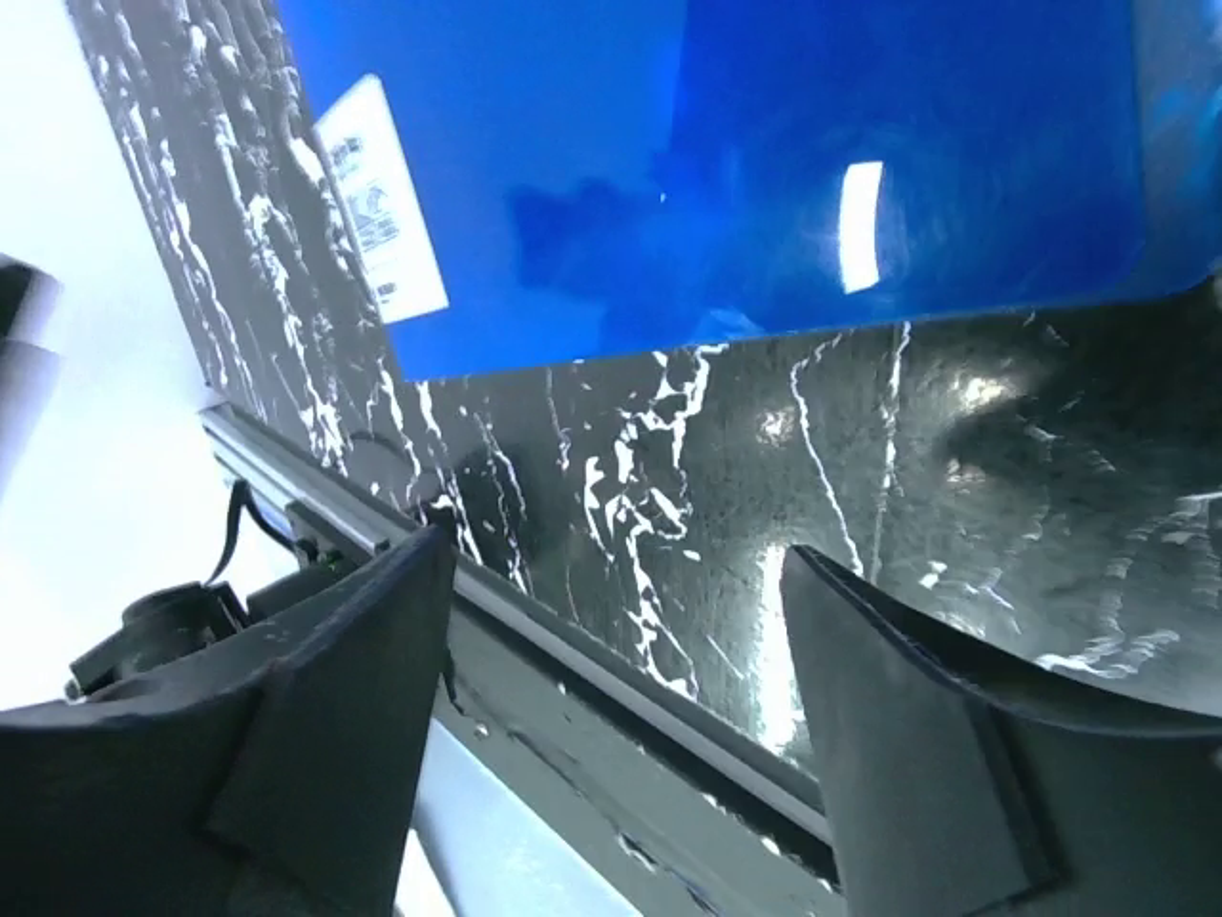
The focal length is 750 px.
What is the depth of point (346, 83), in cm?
23.7
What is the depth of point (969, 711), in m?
0.07
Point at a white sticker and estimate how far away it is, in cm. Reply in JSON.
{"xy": [358, 134], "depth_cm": 24.3}
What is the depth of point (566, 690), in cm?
33.2
